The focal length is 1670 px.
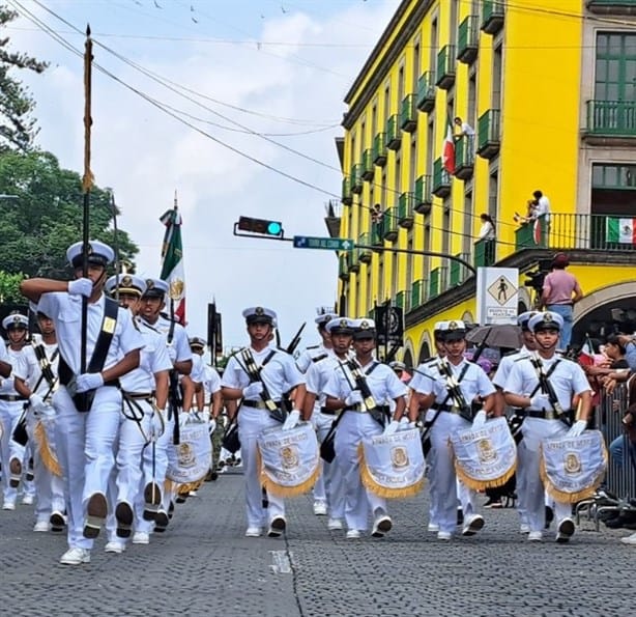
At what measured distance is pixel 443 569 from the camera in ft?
37.1

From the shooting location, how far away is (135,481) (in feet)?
38.1

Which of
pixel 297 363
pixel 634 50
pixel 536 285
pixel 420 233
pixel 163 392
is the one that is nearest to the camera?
pixel 163 392

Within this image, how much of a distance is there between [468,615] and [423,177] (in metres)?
45.4

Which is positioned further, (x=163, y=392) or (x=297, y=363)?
(x=297, y=363)

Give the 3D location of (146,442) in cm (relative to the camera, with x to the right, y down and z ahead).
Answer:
(-123, 96, 1192)

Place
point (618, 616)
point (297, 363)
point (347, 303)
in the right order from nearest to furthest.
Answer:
point (618, 616) → point (297, 363) → point (347, 303)

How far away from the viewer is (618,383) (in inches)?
647

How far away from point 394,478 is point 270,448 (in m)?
1.11

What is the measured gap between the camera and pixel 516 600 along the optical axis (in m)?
9.52

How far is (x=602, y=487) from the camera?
17312mm

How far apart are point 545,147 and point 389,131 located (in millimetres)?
21028

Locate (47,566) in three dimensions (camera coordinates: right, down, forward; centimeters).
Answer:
(-177, 169, 1092)

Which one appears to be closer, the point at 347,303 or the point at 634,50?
the point at 634,50

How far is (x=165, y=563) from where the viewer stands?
446 inches

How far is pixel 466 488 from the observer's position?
1484 centimetres

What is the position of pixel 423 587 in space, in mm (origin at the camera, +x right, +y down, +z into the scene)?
(637, 1689, 10109)

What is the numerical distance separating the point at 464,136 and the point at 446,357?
3132cm

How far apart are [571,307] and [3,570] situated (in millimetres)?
13336

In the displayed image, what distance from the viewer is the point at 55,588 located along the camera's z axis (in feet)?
31.6

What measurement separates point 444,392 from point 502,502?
17.7 ft

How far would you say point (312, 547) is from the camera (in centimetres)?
1314

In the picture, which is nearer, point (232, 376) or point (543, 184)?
point (232, 376)
